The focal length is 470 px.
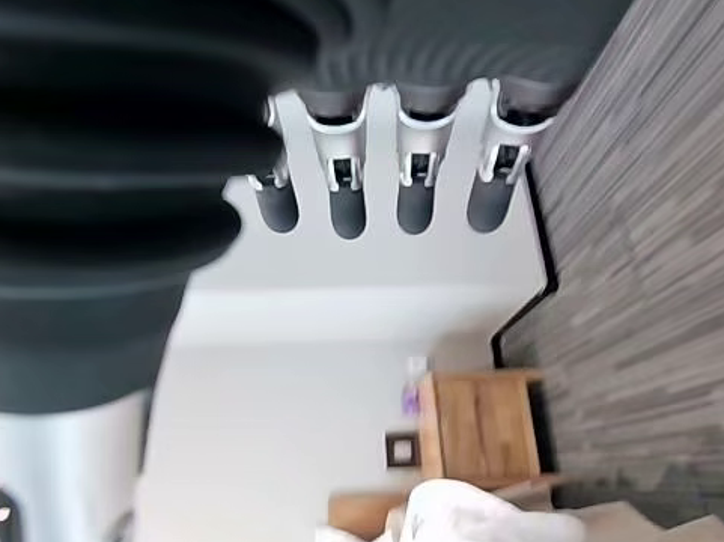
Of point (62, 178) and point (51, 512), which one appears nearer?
point (62, 178)

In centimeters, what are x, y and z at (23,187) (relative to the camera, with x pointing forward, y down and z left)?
(6.3, -1.1, 4.6)

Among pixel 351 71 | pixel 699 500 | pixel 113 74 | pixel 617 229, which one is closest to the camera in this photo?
pixel 113 74

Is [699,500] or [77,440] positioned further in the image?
[699,500]

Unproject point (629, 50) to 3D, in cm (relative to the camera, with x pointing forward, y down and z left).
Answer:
(128.8, -55.8, -68.1)

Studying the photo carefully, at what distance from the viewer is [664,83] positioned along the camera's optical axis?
1.161 meters

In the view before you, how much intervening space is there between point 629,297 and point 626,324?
71 millimetres

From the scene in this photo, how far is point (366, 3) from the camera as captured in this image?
8.3 cm

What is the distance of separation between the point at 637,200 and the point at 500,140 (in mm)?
1271

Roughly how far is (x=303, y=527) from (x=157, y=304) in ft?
6.140

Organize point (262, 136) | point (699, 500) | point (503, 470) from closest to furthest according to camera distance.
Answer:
1. point (262, 136)
2. point (699, 500)
3. point (503, 470)

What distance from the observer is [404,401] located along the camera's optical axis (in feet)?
6.223

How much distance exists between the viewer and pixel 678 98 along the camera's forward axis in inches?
43.84

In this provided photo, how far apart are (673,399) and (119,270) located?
1.278 meters

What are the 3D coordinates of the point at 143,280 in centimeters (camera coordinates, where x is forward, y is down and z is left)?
(7.6, 0.2, 3.5)

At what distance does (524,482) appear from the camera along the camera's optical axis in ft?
4.969

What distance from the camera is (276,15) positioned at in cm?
7.1

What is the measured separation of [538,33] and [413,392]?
1.861 metres

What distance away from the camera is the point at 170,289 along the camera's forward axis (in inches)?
3.34

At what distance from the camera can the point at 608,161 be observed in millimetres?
1358

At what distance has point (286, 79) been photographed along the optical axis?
8.3 centimetres

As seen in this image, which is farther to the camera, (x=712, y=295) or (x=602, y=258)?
(x=602, y=258)

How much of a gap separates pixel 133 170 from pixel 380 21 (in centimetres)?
5.2
